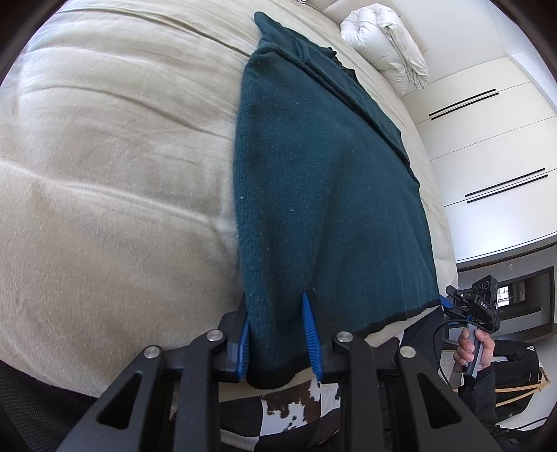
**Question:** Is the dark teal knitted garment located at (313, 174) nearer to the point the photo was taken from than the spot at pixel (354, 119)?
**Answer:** Yes.

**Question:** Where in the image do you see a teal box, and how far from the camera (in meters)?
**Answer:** No teal box in view, so I can't say.

